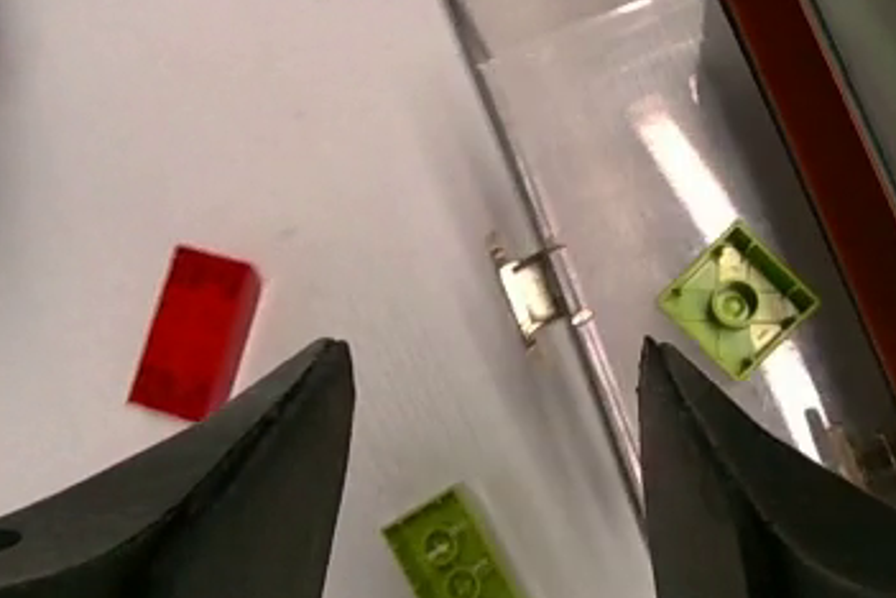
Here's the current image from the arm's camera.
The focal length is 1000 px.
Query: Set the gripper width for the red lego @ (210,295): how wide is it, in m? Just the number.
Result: 0.035
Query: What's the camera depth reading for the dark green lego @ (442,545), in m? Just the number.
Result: 0.357
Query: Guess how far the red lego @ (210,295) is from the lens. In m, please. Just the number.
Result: 0.379
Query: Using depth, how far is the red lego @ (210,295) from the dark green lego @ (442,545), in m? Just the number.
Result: 0.128
